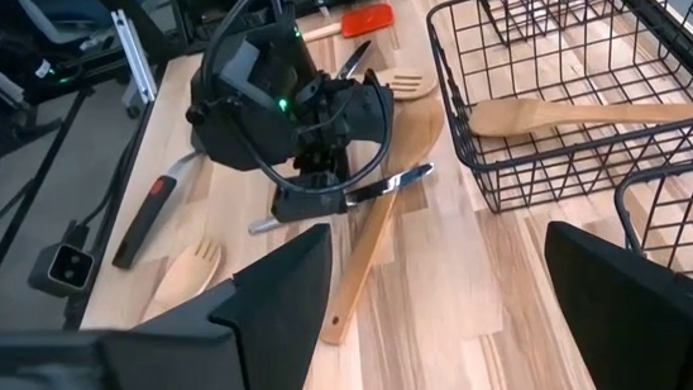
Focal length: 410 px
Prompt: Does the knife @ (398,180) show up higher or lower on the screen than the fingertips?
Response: higher

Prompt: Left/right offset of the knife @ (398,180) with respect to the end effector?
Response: left 2.0 cm

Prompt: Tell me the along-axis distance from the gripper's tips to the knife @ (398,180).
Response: 31.9 cm

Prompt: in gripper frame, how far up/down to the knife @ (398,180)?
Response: down 11.6 cm

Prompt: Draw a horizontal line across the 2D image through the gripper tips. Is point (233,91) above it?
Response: yes

